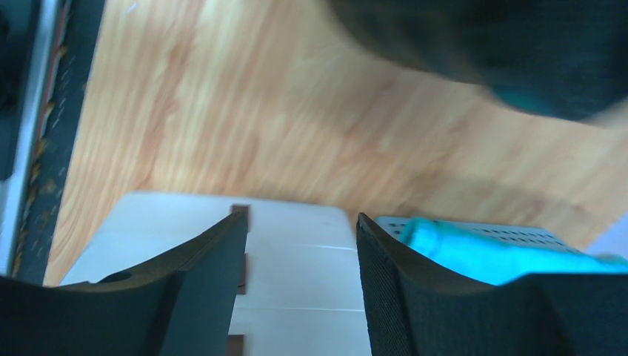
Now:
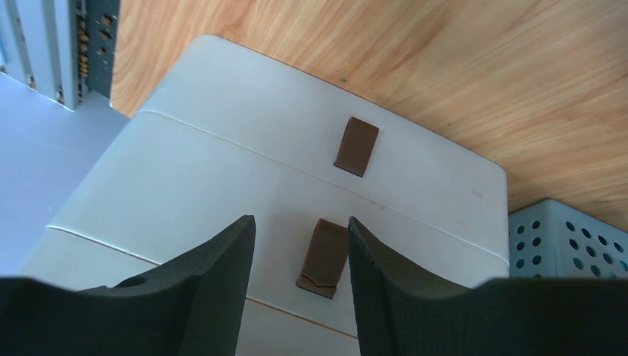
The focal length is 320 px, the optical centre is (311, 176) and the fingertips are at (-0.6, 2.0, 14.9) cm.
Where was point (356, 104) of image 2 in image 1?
[234, 200]
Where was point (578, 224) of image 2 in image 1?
[397, 222]
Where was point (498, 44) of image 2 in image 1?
[286, 141]
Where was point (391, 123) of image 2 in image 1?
[260, 203]
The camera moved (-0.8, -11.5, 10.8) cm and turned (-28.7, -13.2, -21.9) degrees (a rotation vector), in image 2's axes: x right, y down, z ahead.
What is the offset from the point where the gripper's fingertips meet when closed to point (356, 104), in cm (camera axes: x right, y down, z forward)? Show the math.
In image 1: (234, 200)
Lens distortion: small
With the camera's turn undone = (234, 200) rotated by (28.7, 13.2, 21.9) degrees = (334, 16)
Parallax in y = 16 - 104 = -88 px
Pixels from centre = 16 - 176 = -160 px
Depth = (focal length * move down - pixels from centre * move ahead) / parallax = (320 * (-11.5) - (-160) * 10.8) / (-88) = (-3680 - (-1728)) / (-88) = -1952 / (-88) = 22.2 cm
Right of the camera = (x - centre x) * depth / focal length = (356 - 311) * 22.2 / 320 = 3.1 cm
Down from the camera = (y - centre y) * depth / focal length = (104 - 176) * 22.2 / 320 = -5.0 cm
Offset = (right, down, depth) - fingertips = (3.1, -5.0, 22.2) - (-0.6, 2.0, 14.9) = (3.7, -7.0, 7.3) cm
Between the fingers? no
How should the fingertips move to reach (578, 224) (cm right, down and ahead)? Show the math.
In image 1: (397, 222)
Lens distortion: small
With the camera's turn undone = (397, 222) rotated by (28.7, 13.2, 21.9) degrees = (492, 106)
Parallax in y = 106 - 224 = -118 px
Pixels from centre = 106 - 176 = -70 px
Depth = (focal length * move down - pixels from centre * move ahead) / parallax = (320 * (-11.5) - (-70) * 10.8) / (-118) = (-3680 - (-756)) / (-118) = -2924 / (-118) = 24.8 cm
Right of the camera ~ 21.1 cm
Down from the camera ~ 3.8 cm
Offset = (right, down, depth) - fingertips = (21.1, 3.8, 24.8) - (-0.6, 2.0, 14.9) = (21.7, 1.8, 9.9) cm
Between the fingers? no
